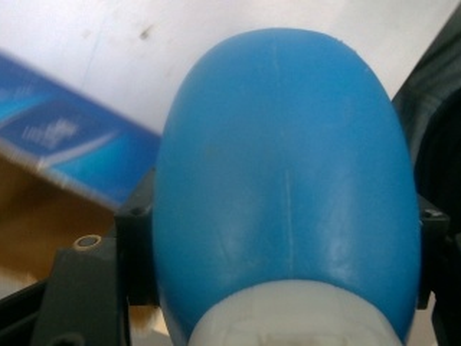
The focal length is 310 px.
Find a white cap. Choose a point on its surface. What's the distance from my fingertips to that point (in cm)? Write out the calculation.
Where the fingertips would meet: pixel (261, 194), depth ≈ 11.4 cm
White cap: pixel (291, 313), depth ≈ 5.4 cm
Ahead = object depth - fingertip depth = 5.4 - 11.4 = -6.0 cm
Right of the fingertips ≈ 0.0 cm
Down from the fingertips ≈ 1.7 cm
Straight-line distance = sqrt(ahead^2 + right^2 + down^2) = sqrt((-6.0)^2 + 0.0^2 + 1.7^2) = 6.2 cm
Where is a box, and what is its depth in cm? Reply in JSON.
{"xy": [41, 159], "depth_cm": 19.3}
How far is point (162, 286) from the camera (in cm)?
7.2
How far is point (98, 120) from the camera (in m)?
0.294
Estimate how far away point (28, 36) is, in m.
0.308
